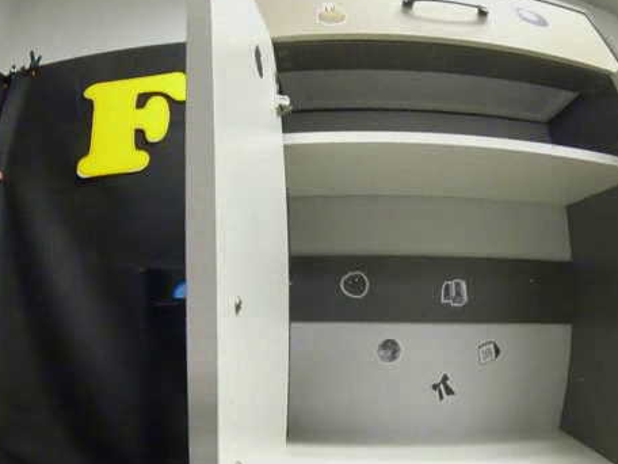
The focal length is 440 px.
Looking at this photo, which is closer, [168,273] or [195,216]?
[195,216]

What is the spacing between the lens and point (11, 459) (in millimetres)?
696

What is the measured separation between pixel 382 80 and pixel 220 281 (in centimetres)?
54.9

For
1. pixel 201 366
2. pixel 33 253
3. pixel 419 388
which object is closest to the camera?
pixel 201 366

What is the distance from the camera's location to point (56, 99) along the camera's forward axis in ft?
3.178

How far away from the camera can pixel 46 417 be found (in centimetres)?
77.0

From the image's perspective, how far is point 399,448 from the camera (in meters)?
0.572

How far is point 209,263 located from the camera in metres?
0.181

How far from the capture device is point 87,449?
77.4 cm

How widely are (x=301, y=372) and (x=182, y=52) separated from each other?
3.120 ft

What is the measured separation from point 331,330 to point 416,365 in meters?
0.155

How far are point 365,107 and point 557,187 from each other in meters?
0.344

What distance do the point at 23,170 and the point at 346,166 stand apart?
2.638 ft

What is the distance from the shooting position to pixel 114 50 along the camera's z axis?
103.2 centimetres

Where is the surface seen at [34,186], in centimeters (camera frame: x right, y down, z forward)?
(-64.1, -16.1, 89.8)

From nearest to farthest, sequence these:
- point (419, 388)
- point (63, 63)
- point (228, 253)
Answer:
point (228, 253)
point (419, 388)
point (63, 63)

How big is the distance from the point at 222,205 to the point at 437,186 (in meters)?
0.524

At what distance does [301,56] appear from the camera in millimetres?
542

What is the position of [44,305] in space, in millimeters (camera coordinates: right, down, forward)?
(-594, 168, 833)

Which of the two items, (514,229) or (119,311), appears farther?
(119,311)

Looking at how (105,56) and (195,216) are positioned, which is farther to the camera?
(105,56)

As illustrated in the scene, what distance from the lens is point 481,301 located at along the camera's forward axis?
0.675 m

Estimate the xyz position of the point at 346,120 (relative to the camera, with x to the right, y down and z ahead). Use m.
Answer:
(0.072, -0.223, 0.739)
